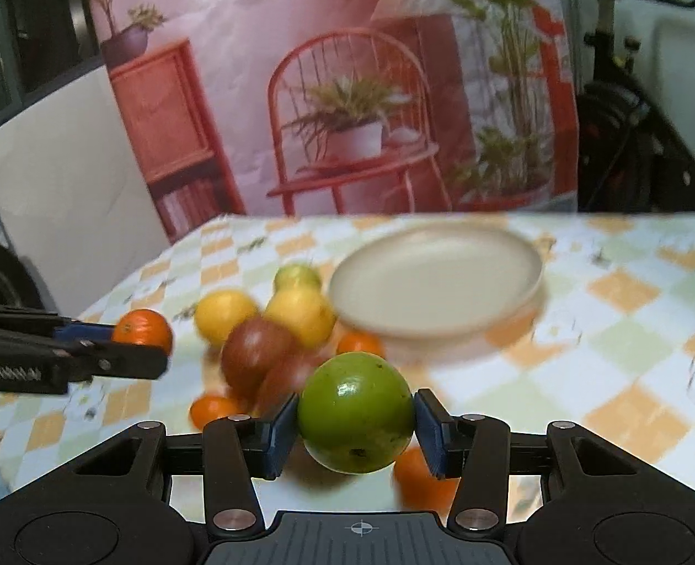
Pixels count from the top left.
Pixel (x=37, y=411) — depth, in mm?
about 355 millimetres
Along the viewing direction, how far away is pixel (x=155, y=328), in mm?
about 220 millimetres
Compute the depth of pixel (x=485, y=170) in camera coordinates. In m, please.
about 1.119 metres
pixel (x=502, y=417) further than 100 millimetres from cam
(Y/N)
Y
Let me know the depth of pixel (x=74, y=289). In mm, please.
about 1247 millimetres
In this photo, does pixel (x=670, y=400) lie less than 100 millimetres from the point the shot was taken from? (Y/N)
N
